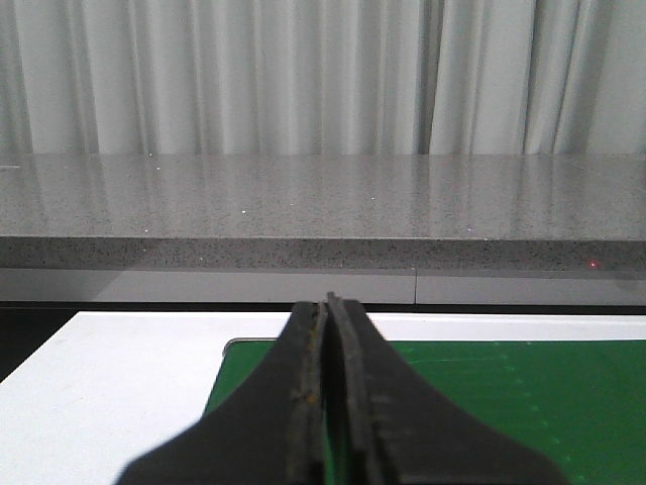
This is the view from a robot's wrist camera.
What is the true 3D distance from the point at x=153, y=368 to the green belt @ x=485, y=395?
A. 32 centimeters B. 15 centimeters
A
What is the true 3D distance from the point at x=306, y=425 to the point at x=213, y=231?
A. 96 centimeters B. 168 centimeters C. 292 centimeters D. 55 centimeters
D
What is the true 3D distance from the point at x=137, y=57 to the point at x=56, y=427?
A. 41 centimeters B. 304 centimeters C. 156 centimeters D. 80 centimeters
D
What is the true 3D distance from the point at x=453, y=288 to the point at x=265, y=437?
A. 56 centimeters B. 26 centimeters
A
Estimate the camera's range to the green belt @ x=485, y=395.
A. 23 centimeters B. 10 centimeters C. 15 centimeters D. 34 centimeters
D
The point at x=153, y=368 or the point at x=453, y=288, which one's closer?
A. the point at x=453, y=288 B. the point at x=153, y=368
B
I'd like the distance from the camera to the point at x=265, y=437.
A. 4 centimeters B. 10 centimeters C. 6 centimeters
C
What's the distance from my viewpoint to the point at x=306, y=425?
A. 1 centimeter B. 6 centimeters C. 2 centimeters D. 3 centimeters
B
